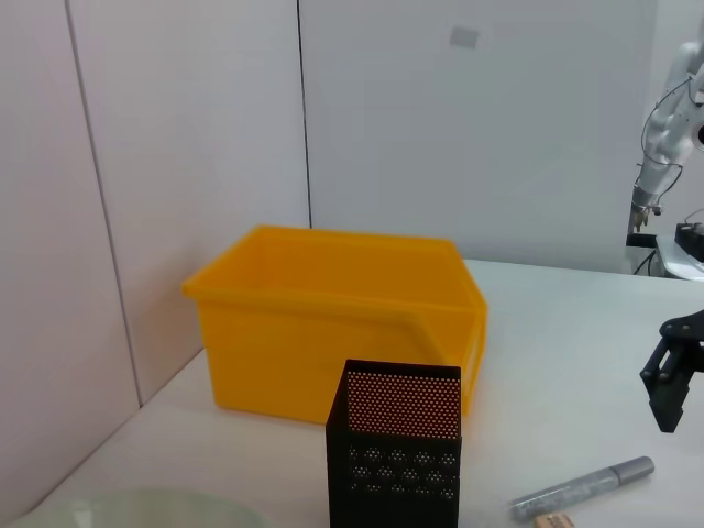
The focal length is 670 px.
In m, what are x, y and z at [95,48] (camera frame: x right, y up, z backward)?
(-0.173, 0.152, -0.470)

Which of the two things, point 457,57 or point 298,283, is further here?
point 457,57

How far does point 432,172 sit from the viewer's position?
2.748 feet

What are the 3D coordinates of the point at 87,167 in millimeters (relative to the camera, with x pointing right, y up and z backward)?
(-180, 70, -475)

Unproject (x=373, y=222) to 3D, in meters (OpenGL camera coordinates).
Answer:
(0.038, 0.059, -0.887)

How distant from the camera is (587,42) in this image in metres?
0.735

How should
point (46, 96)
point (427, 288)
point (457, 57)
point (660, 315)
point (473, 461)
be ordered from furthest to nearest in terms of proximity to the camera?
point (457, 57), point (660, 315), point (427, 288), point (473, 461), point (46, 96)

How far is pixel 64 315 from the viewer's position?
467 mm

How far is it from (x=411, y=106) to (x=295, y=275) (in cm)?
31.1

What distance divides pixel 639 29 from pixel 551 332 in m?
0.341

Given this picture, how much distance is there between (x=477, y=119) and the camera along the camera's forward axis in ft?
2.616

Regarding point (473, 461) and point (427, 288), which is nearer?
point (473, 461)

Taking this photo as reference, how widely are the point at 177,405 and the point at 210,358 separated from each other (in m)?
0.068

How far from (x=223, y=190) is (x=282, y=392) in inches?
9.14

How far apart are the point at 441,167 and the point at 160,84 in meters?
0.394

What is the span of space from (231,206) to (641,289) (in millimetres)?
452

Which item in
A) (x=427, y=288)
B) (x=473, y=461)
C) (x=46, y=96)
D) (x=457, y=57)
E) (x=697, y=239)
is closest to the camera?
(x=46, y=96)

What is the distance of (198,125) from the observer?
1.996ft

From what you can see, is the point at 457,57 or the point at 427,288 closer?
the point at 427,288

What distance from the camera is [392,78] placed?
0.805 metres

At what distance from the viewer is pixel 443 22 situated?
76.5 centimetres

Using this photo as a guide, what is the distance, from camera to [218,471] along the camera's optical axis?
490 mm

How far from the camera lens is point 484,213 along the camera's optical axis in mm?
841
